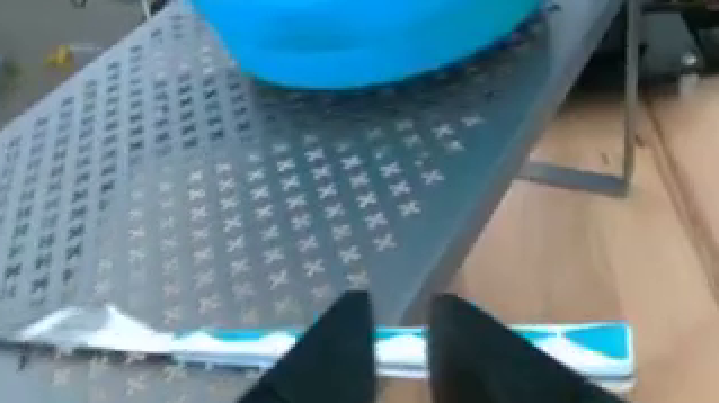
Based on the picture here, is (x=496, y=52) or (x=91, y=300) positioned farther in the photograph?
(x=496, y=52)

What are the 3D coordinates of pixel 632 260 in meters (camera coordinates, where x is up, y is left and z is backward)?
(-0.031, -0.144, -0.391)

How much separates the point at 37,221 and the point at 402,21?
5.93 inches

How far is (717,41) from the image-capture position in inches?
19.03

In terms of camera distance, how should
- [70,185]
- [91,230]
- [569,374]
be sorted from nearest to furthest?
[569,374], [91,230], [70,185]

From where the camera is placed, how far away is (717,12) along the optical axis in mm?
512

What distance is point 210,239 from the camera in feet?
0.78

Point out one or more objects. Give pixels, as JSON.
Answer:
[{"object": "knife", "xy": [289, 341]}]

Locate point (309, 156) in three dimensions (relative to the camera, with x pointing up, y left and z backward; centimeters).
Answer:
(1.6, 1.8, -26.2)

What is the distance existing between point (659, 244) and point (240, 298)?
0.27 metres

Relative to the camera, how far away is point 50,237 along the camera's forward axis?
0.840ft

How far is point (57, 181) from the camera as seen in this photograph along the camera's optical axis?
0.28m

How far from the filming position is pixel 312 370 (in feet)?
0.25

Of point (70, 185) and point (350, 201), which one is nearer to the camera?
point (350, 201)

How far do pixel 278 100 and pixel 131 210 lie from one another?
0.07m

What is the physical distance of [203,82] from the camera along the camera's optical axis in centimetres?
31.9

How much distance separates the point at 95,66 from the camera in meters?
0.35

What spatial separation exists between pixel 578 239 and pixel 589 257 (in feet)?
0.05
